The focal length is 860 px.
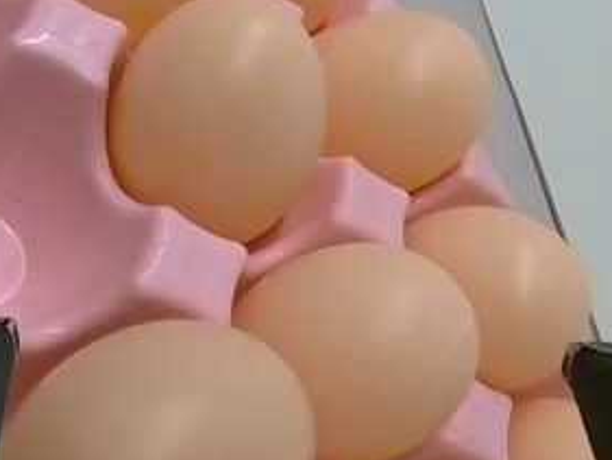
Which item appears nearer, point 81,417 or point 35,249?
point 81,417

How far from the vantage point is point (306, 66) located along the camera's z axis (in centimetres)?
15.0

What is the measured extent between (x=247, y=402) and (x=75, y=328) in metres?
0.03

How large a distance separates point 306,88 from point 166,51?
0.02m

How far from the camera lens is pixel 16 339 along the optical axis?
10.4 centimetres

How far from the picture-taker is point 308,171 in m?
0.15

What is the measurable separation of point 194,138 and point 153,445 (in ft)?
0.18

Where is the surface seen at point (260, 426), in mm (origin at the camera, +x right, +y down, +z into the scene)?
(-6, 26, 113)

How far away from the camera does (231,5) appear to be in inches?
5.86

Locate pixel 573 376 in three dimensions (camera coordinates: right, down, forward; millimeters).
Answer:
(30, 17, 100)

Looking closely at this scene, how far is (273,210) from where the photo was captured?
0.15 metres

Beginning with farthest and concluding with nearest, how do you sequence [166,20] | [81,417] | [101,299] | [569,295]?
1. [569,295]
2. [166,20]
3. [101,299]
4. [81,417]

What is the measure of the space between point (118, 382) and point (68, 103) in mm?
54

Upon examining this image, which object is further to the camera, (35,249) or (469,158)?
(469,158)

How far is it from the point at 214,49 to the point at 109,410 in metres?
0.07

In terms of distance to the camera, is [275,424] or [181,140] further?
[181,140]

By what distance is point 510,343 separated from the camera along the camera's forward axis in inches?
6.46

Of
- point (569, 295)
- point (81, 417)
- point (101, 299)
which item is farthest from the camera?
point (569, 295)

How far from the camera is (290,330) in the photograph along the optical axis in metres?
0.14

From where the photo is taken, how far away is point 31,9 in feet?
0.46

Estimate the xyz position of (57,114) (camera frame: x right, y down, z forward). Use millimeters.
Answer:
(-40, -19, 139)

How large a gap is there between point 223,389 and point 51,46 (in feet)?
0.21

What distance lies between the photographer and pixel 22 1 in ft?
0.47
